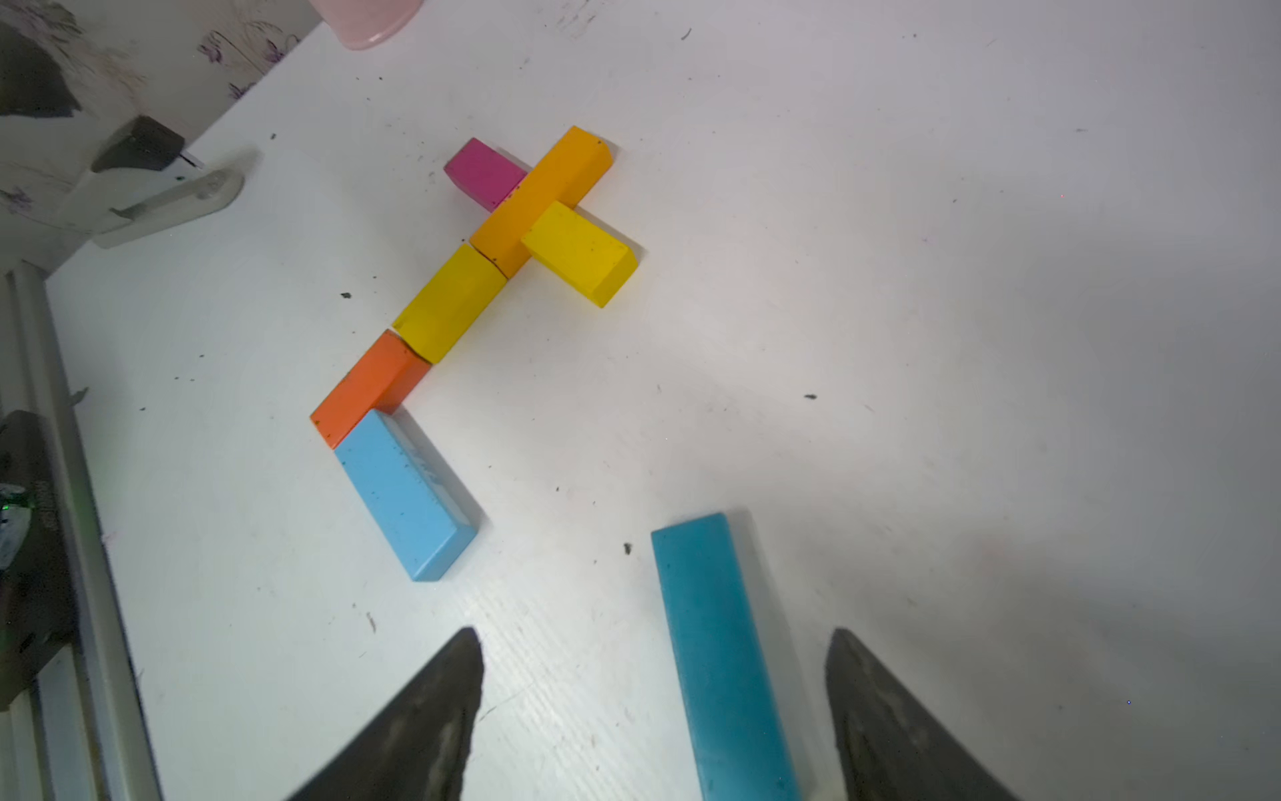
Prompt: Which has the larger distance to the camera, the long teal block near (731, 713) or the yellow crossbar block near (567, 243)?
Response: yellow crossbar block

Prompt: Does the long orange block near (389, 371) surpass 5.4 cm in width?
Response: No

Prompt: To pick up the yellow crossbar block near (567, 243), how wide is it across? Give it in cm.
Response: 3.2

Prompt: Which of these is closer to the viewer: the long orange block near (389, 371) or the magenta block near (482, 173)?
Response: long orange block

